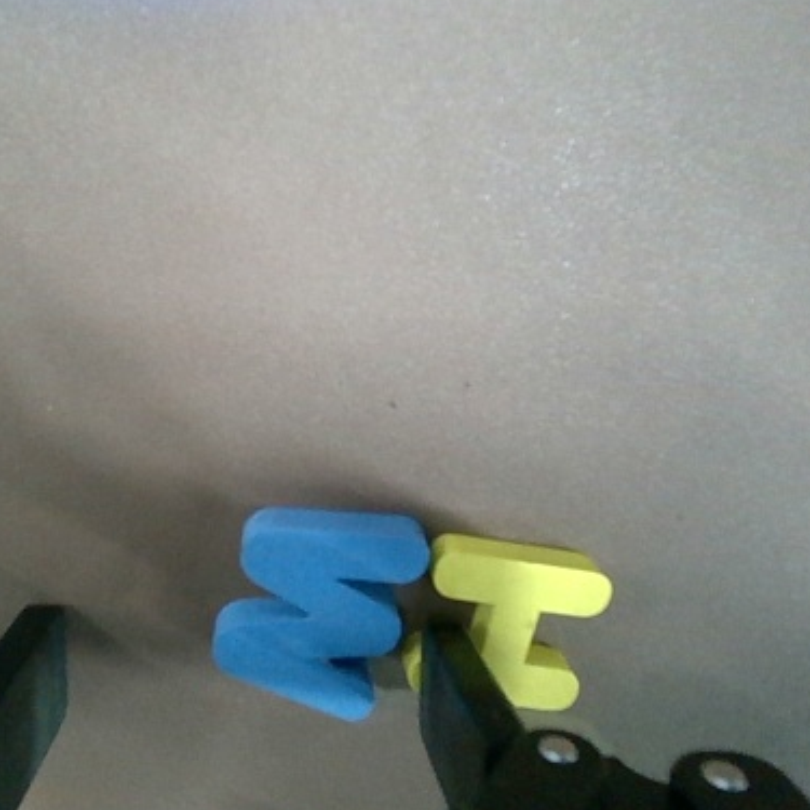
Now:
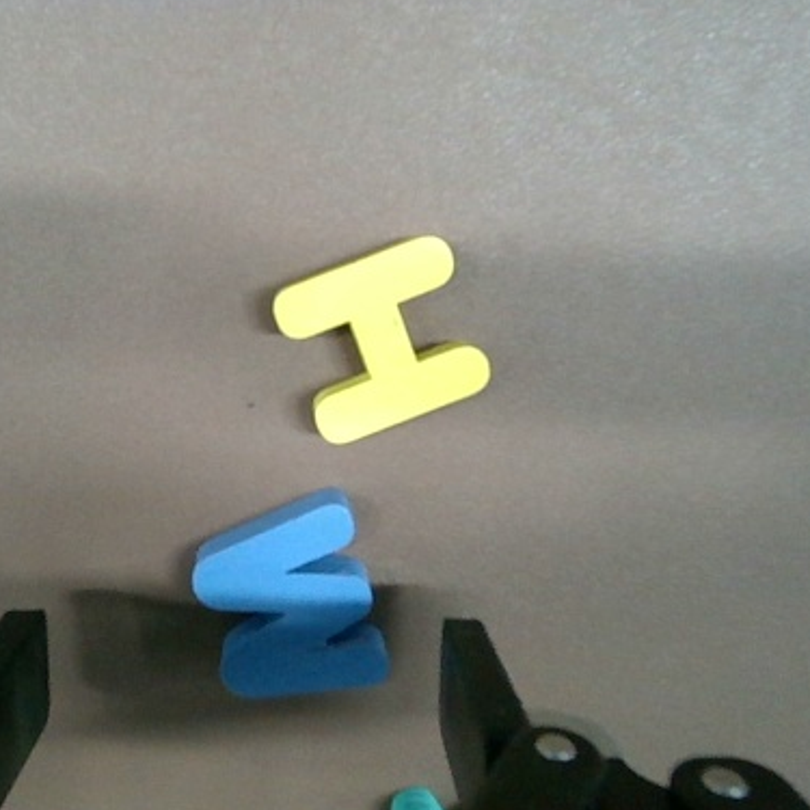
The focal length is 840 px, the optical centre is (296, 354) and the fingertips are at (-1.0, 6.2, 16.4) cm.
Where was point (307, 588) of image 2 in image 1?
[346, 603]
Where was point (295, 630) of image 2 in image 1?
[309, 635]
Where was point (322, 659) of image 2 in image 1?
[315, 674]
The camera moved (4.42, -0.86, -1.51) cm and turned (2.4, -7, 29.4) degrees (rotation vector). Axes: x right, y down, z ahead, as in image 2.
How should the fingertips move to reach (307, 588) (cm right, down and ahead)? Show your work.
In image 1: (346, 603)
Lens distortion: small
With the camera's turn undone = (346, 603) rotated by (-2.4, 7, -29.4) degrees = (577, 561)
Shift in x = 577 - 307 = 270 px
Pixels from centre = 577 - 296 = 281 px
Depth = (focal length × move right - pixels from centre × move ahead) / shift = (840 × 4.42 - 281 × (-1.51)) / 270 = (3712.8 - (-424.31)) / 270 = 4137.11 / 270 = 15.3 cm
Right of the camera = (x - centre x) × depth / focal length = (307 - 296) × 15.3 / 840 = 0.2 cm
Down from the camera = (y - centre y) × depth / focal length = (588 - 354) × 15.3 / 840 = 4.3 cm
Offset = (right, down, depth) - fingertips = (0.2, 4.3, 15.3) - (-1.0, 6.2, 16.4) = (1.2, -1.9, -1.1) cm
Between the fingers? no
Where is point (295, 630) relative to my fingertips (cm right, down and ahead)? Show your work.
In image 1: (309, 635)
Lens distortion: small
With the camera's turn undone = (309, 635) rotated by (-2.4, 7, -29.4) degrees = (560, 609)
Shift in x = 560 - 295 = 265 px
Pixels from centre = 560 - 296 = 264 px
Depth = (focal length × move right - pixels from centre × move ahead) / shift = (840 × 4.42 - 264 × (-1.51)) / 265 = (3712.8 - (-398.64)) / 265 = 4111.44 / 265 = 15.5 cm
Right of the camera = (x - centre x) × depth / focal length = (295 - 296) × 15.5 / 840 = 0.0 cm
Down from the camera = (y - centre y) × depth / focal length = (630 - 354) × 15.5 / 840 = 5.1 cm
Offset = (right, down, depth) - fingertips = (0.0, 5.1, 15.5) - (-1.0, 6.2, 16.4) = (1.0, -1.1, -0.9) cm
Between the fingers? maybe
